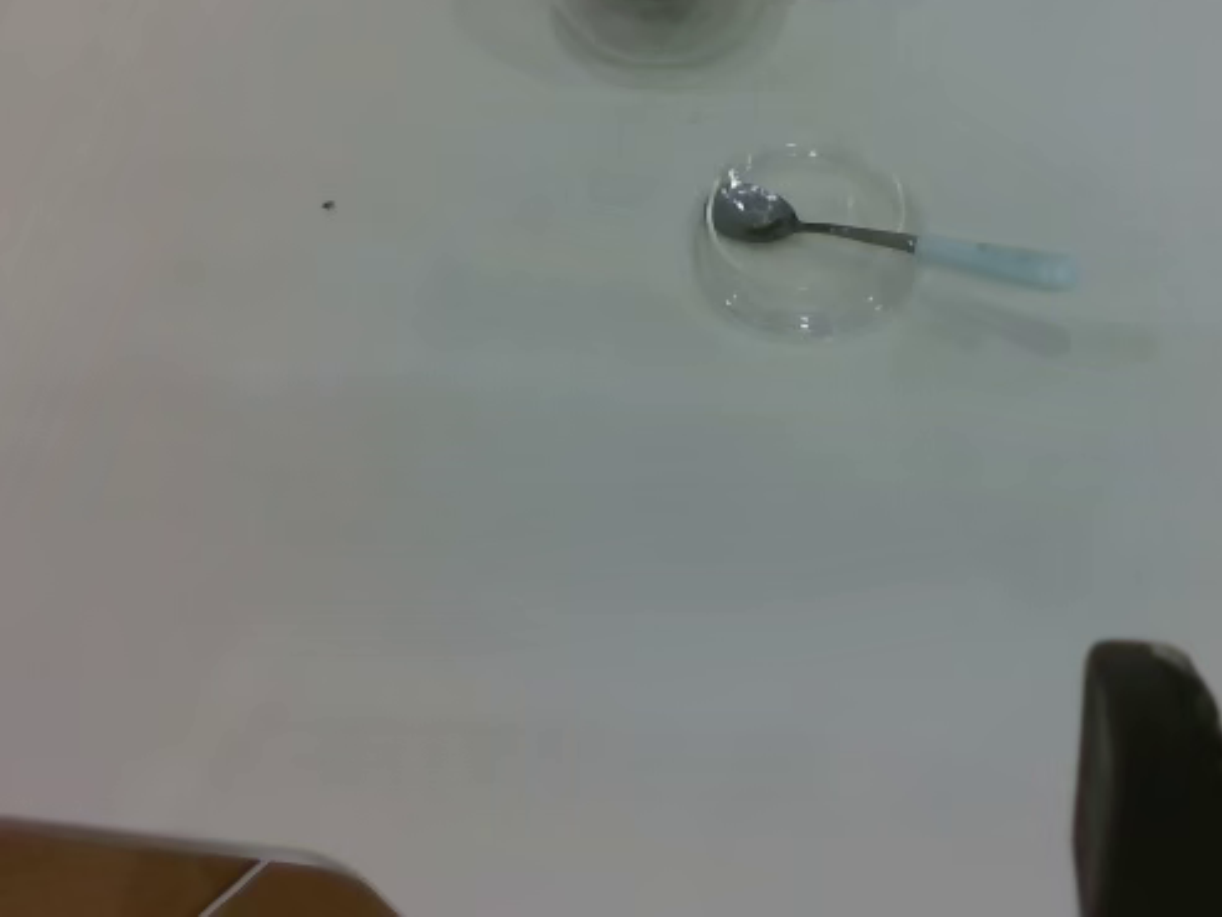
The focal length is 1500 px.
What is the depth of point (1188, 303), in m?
0.547
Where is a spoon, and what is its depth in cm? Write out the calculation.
Location: (747, 211)
Edge pixels: (712, 204), (1069, 287)
Span in pixels = sqrt((1069 - 712)^2 + (287 - 204)^2) = 367 px
Real span ≈ 13.7 cm
Depth = focal length * real span / span in pixels = 1500 * 13.7 / 367 = 56.0 cm
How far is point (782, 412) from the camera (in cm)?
53.0
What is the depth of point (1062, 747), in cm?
46.5
